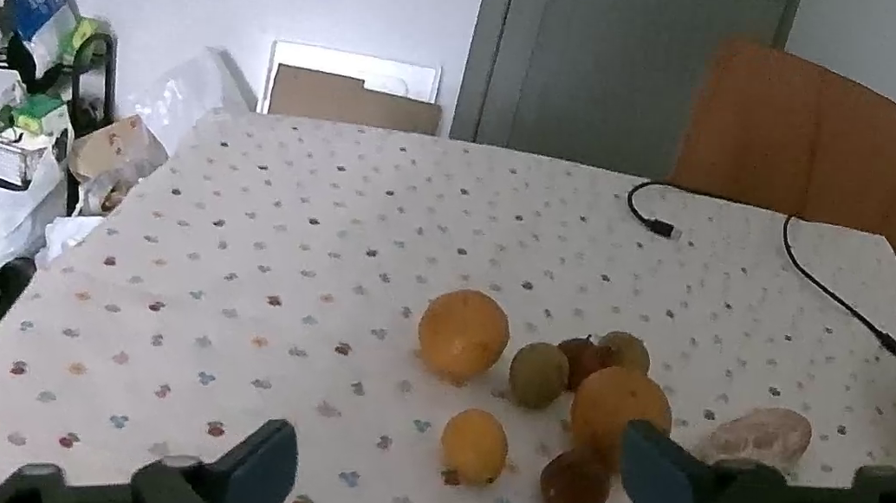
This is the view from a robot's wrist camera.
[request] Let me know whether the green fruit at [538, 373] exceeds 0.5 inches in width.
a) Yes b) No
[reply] a
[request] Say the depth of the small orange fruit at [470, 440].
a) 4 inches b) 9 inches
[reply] b
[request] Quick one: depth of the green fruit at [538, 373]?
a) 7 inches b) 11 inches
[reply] b
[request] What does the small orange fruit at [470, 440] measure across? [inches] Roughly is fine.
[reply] 1 inch
